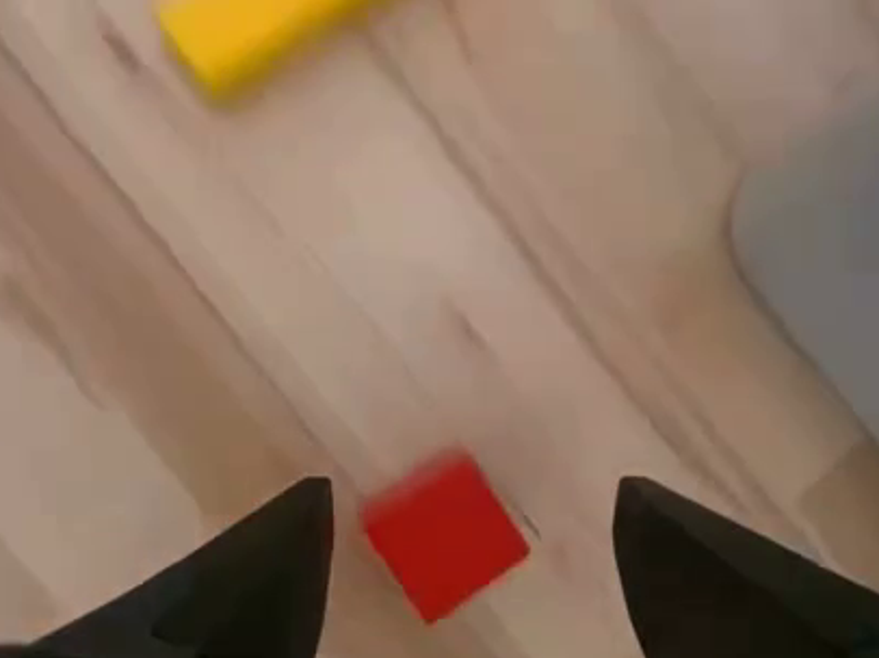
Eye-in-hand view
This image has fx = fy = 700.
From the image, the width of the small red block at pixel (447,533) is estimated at 3.2 centimeters.
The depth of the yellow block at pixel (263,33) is 17.3 centimeters.
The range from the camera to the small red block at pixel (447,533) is 17.2 centimeters.
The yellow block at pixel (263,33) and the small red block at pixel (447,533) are 13.1 centimeters apart.
